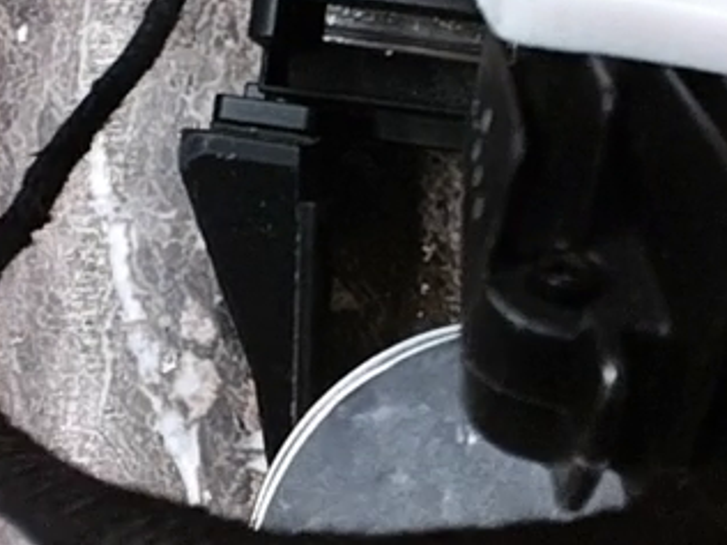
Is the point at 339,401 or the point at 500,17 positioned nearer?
the point at 500,17

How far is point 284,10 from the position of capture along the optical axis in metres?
0.117

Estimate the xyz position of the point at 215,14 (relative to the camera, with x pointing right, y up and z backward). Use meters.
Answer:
(-0.039, 0.065, -0.193)

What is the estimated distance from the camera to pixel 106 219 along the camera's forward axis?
18.3 centimetres

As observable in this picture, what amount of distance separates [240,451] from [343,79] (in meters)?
0.089

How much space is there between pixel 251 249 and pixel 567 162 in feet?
0.263

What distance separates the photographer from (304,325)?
0.424 feet

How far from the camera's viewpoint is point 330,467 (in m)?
0.111

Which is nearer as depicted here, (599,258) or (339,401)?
(599,258)

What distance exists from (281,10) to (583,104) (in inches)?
3.03

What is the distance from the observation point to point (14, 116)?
0.187m

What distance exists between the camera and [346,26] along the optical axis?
0.119 meters

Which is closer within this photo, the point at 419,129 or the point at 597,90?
the point at 597,90

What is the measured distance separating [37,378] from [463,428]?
0.112 metres

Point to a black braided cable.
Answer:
(8,433)

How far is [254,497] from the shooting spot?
0.172 m

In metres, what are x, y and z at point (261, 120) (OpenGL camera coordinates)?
(-0.017, 0.024, -0.125)

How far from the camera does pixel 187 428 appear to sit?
0.175m
